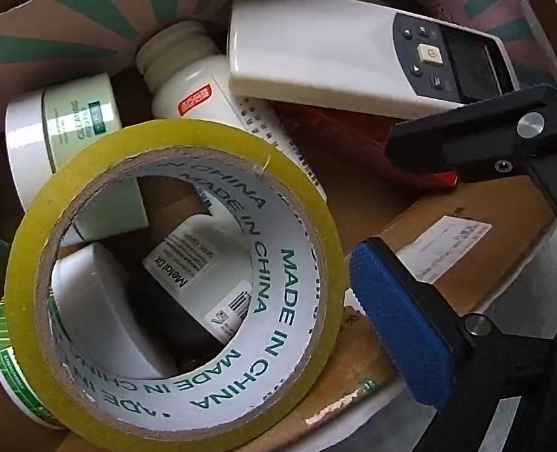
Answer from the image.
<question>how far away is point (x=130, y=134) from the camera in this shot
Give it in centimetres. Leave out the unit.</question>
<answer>9.1</answer>
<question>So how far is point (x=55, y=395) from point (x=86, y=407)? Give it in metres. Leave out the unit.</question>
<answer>0.009</answer>
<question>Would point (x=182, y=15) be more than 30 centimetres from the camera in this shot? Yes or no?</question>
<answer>No</answer>
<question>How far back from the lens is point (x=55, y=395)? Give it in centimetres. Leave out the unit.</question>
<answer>8.8</answer>
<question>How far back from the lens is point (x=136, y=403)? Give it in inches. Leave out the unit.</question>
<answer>4.6</answer>
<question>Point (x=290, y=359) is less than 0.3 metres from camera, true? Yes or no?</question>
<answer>Yes</answer>
